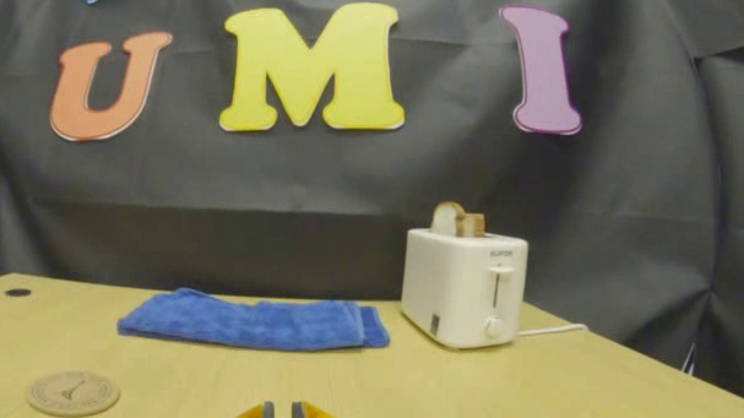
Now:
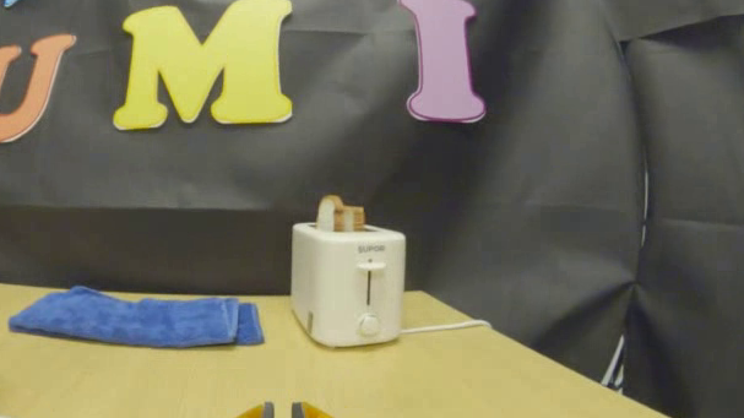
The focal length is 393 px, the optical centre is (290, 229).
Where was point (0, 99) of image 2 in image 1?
[91, 96]
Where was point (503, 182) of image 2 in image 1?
[596, 192]
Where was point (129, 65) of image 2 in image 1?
[234, 66]
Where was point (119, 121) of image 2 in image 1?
[226, 122]
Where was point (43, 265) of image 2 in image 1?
[139, 265]
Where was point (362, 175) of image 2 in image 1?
[470, 183]
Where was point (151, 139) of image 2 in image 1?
[260, 141]
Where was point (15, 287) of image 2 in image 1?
[114, 288]
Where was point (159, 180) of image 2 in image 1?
[271, 183]
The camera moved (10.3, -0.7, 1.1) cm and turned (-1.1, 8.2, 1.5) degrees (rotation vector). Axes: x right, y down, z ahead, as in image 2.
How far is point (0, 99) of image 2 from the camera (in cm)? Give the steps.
Same point in image 1: (91, 96)
Lens distortion: too large to triangulate
Depth ≈ 69.7 cm
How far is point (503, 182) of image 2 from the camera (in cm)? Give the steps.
Same point in image 1: (596, 192)
Lens distortion: too large to triangulate
Depth ≈ 65.7 cm
